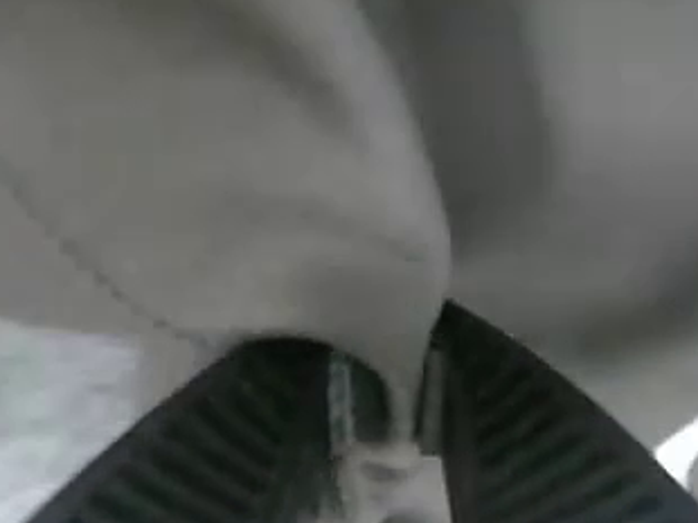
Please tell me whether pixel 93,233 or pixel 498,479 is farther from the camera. Pixel 93,233.
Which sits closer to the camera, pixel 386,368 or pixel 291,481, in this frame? Pixel 291,481.
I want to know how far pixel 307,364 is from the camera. 12.1 cm.
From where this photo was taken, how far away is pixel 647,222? 13.0 cm.
